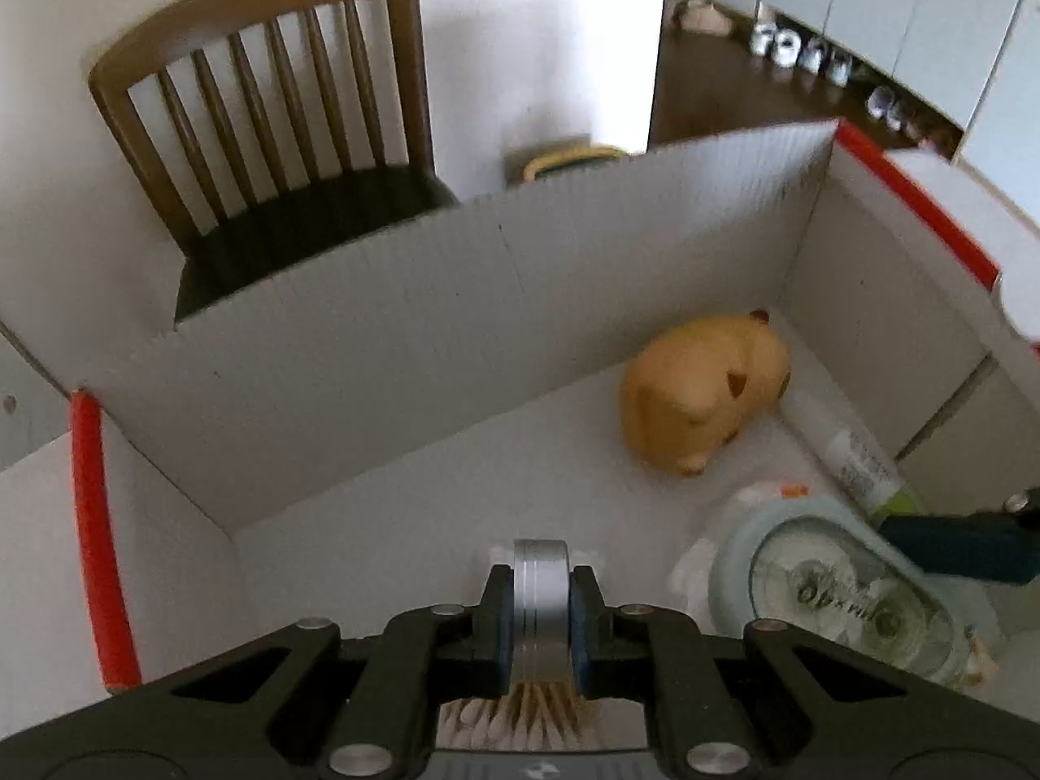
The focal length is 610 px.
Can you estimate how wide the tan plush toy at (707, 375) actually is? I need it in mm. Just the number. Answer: 44
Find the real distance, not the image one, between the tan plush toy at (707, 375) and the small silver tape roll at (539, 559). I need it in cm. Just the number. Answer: 10.2
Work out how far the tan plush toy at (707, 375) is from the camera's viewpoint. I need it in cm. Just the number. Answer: 20.1
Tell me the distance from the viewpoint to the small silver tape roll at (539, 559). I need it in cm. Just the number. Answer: 13.1
